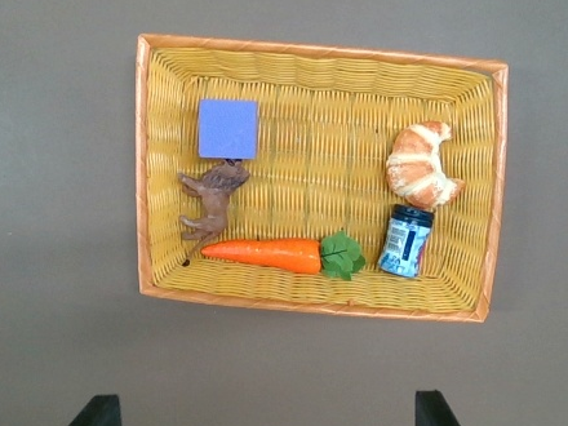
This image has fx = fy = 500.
Question: Horizontal alignment with the purple cube at (227, 121) requires moving which way, left or right?
Answer: Left

Question: Give me the range from the camera to the purple cube at (227, 121).
Answer: 52.2 cm

Question: In the tool frame, what's the up-or-down component of the offset to the purple cube at (227, 121) from the tool axis?
Answer: Up by 11.7 cm

